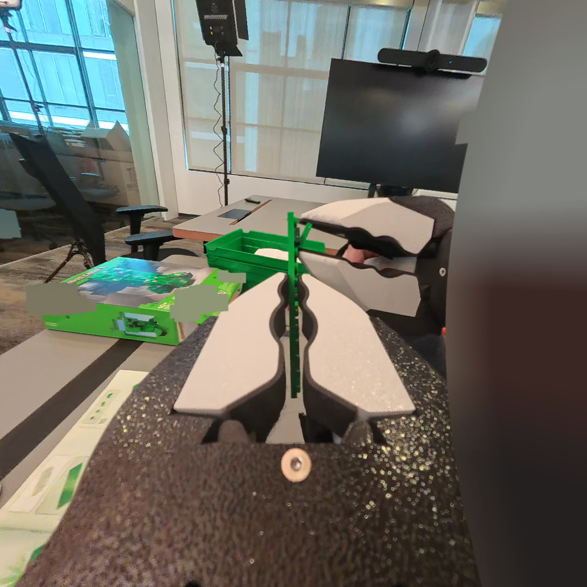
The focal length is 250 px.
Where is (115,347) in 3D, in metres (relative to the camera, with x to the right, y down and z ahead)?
(-0.328, 0.100, 0.454)

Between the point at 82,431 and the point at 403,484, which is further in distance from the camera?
the point at 82,431

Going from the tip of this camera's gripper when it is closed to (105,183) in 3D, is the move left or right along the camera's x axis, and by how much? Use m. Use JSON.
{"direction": "left", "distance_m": 2.636}

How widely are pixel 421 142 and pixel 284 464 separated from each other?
10.116ft

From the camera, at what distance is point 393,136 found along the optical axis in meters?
2.417

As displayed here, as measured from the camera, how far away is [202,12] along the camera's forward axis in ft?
4.364

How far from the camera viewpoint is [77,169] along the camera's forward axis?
10.918 feet

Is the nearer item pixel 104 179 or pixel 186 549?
pixel 186 549

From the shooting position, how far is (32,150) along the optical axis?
0.769 metres

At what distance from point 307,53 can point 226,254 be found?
405.7 centimetres

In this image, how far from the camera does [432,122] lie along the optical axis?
7.689ft

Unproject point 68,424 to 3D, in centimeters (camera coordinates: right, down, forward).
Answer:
(-29.5, 17.2, 32.3)

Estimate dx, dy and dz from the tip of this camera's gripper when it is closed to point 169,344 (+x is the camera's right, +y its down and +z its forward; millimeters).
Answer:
(-238, 106, 327)

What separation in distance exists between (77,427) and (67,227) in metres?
3.261

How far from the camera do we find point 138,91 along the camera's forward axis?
129.70 inches

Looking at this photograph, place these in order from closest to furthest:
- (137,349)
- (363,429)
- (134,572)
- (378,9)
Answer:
(134,572)
(363,429)
(137,349)
(378,9)

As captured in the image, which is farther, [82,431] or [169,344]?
[169,344]

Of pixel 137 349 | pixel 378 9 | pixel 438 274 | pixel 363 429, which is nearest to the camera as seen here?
pixel 363 429

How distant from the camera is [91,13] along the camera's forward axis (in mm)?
3118

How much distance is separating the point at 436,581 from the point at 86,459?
393 mm

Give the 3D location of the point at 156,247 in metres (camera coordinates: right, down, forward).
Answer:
(-0.540, -0.181, 0.969)

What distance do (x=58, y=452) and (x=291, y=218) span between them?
39.2 centimetres

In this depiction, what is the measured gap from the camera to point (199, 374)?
72mm

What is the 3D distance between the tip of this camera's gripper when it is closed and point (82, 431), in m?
0.369

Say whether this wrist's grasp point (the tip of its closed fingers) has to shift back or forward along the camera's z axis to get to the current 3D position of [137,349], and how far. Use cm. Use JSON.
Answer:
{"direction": "forward", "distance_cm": 31.1}

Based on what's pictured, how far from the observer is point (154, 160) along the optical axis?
11.884 ft

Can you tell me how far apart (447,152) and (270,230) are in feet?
8.034
